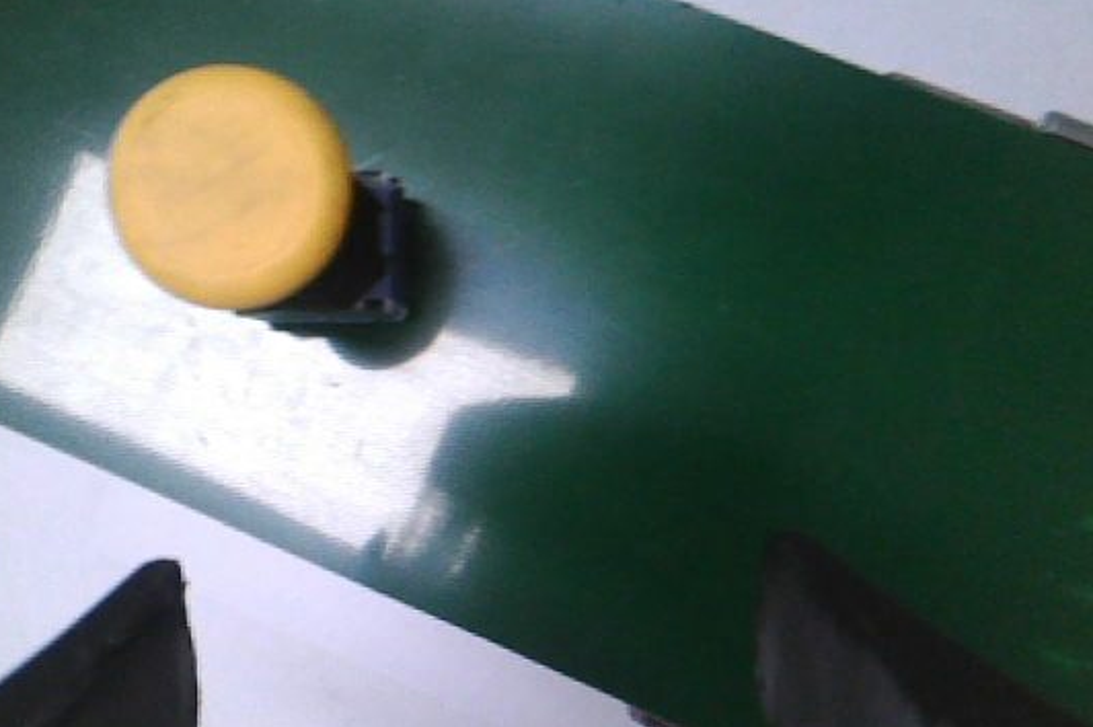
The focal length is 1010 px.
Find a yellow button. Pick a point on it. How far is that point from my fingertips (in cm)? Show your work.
Where the fingertips would meet: pixel (490, 627), depth: about 11.7 cm
Yellow button: pixel (231, 169), depth: about 13.5 cm
Ahead = object depth - fingertip depth = 13.5 - 11.7 = 1.8 cm
Right of the fingertips: about -3.4 cm
Down from the fingertips: about -5.6 cm
Total distance = sqrt(ahead^2 + right^2 + down^2) = sqrt(1.8^2 + (-3.4)^2 + (-5.6)^2) = 6.8 cm
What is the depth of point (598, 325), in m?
0.22
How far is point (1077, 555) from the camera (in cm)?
21.2
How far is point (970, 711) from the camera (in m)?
0.08
